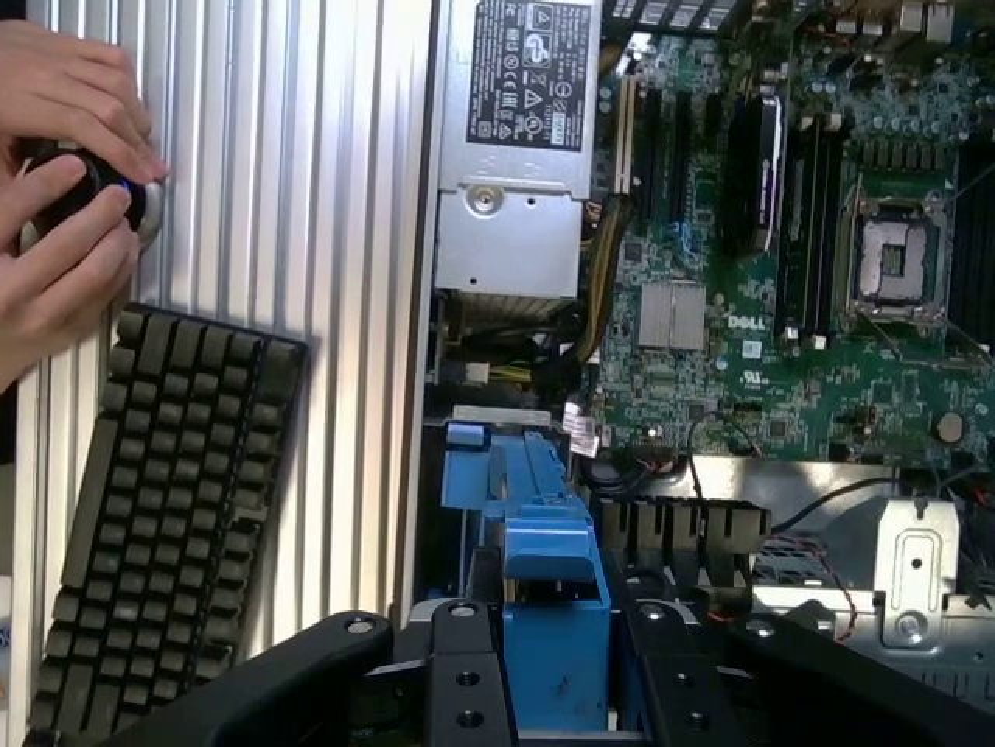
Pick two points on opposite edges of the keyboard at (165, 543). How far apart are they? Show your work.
True span ~ 11.9 cm
Edges: (75, 522), (253, 565)
Span in the image = sqrt((253 - 75)**2 + (565 - 522)**2) = 183 px
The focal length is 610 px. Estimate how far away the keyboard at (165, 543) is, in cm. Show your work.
Depth = focal length * true span / span in the image = 610 * 11.9 / 183 = 39.7 cm
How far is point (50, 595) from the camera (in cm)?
43.1
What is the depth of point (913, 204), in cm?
42.2
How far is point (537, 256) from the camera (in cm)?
27.0
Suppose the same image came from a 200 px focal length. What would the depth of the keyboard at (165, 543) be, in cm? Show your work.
Depth = focal length * true span / span in the image = 200 * 11.9 / 183 = 13.0 cm
